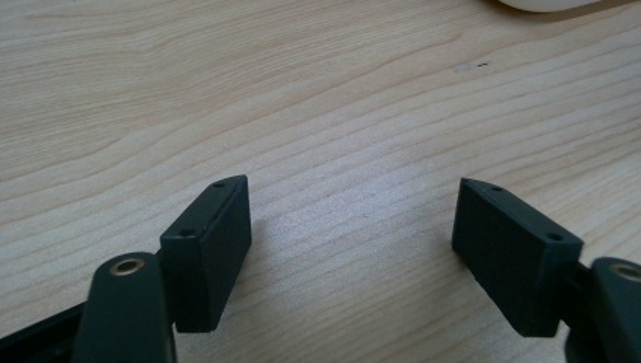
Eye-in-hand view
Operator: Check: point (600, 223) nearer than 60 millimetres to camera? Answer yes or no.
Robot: no
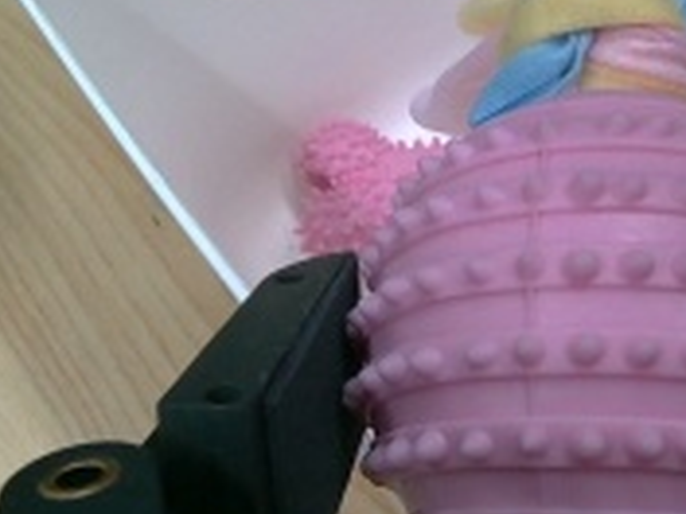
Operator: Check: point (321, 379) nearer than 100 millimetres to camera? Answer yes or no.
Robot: yes
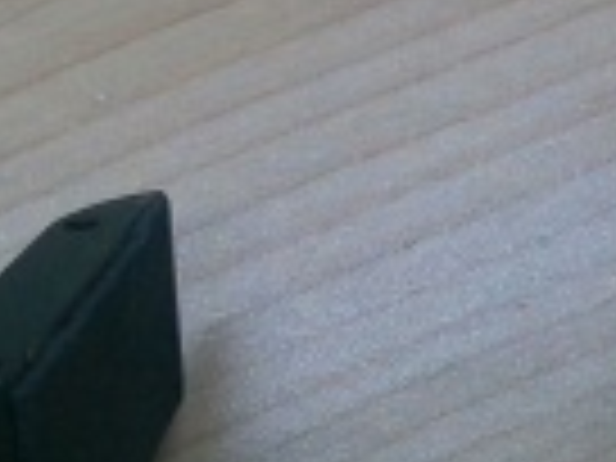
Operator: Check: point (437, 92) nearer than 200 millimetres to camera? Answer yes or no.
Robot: yes
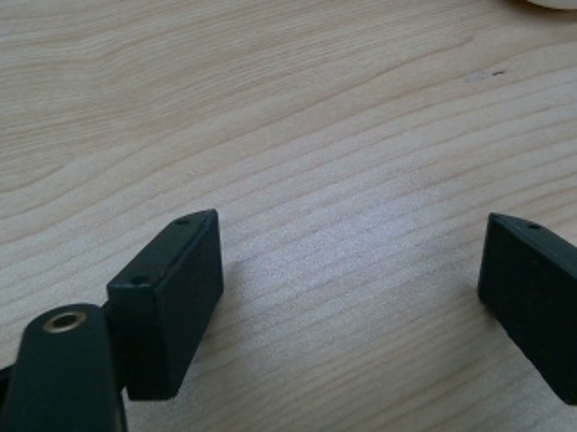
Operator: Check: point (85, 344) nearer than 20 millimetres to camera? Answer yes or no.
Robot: no
